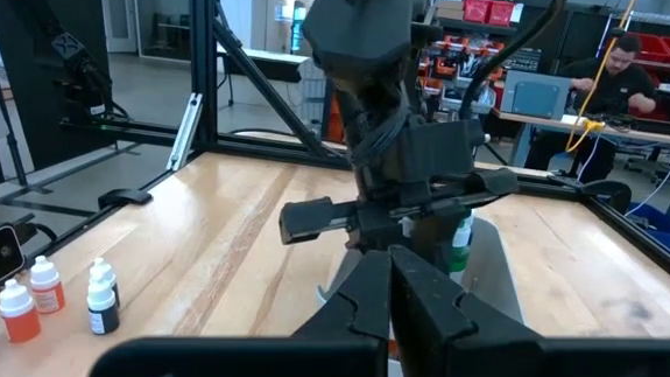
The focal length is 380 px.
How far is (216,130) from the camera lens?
2.374ft

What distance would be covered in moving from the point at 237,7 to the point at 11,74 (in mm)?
2548

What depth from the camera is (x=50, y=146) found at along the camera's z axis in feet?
8.02

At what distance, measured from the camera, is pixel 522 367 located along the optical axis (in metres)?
0.04

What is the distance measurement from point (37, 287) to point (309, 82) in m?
2.49

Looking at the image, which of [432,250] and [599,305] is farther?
[599,305]

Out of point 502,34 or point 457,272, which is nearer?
point 457,272

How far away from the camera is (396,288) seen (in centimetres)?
8.6

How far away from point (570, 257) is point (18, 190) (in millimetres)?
2629

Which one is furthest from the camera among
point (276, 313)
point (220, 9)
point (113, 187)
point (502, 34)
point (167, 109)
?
point (167, 109)

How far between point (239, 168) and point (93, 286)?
1.266ft

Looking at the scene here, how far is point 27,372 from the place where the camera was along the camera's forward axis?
0.871 feet

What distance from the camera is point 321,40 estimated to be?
0.22 metres

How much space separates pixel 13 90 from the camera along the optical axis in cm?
219.7

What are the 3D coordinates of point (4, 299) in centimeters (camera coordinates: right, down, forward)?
(-23.4, 7.9, 27.6)

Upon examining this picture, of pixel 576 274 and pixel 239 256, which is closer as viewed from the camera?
pixel 239 256

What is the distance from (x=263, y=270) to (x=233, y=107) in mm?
3655

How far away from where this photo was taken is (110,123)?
2.470 ft

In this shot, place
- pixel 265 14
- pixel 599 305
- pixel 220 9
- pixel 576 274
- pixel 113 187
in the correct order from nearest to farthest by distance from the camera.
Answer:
pixel 599 305, pixel 576 274, pixel 220 9, pixel 113 187, pixel 265 14

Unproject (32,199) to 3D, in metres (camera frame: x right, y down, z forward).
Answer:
(-1.658, 0.058, 2.134)

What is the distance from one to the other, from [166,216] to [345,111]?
30.9cm

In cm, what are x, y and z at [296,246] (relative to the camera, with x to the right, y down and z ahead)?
(-4.5, 6.9, 45.1)

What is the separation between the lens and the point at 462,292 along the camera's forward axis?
0.07m
